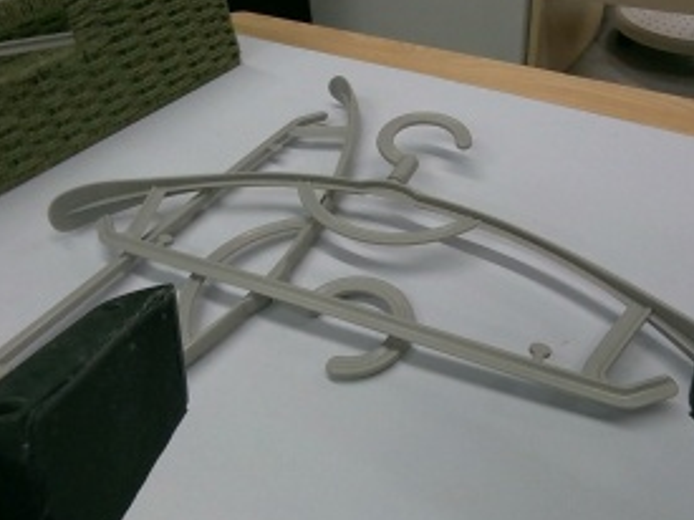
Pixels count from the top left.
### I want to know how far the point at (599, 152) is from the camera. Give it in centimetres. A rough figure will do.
37 cm

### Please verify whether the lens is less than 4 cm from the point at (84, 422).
no

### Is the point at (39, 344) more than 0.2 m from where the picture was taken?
yes

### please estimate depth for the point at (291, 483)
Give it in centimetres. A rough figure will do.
23 cm

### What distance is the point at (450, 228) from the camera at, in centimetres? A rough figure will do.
32 cm

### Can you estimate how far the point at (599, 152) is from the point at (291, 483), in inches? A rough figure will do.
12 in

